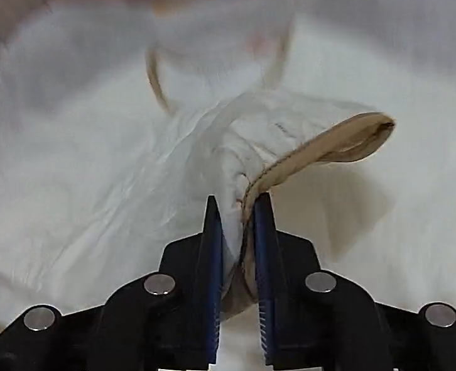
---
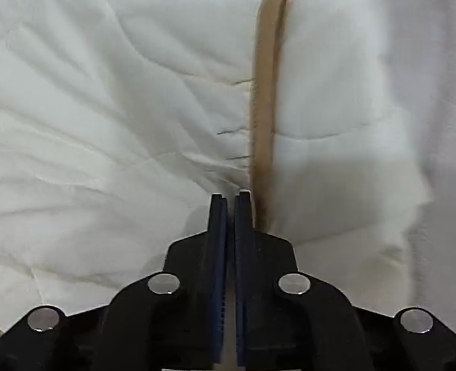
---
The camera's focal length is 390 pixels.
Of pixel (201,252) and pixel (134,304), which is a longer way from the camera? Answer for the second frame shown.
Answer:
The more distant is pixel (201,252).
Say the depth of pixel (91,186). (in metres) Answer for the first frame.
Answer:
It's roughly 0.356 meters from the lens.
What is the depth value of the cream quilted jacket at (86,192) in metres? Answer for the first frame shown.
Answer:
Roughly 0.352 meters from the viewpoint.
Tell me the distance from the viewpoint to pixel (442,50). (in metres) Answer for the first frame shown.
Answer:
Roughly 0.305 meters from the viewpoint.
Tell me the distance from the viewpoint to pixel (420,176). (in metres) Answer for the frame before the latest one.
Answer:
Estimated at 0.250 meters.
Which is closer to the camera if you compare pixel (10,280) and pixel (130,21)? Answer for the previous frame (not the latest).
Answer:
The closer one is pixel (10,280).
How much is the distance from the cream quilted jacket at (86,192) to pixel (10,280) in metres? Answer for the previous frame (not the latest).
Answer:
0.112 meters
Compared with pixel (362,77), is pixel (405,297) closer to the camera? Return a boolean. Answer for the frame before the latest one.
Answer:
true
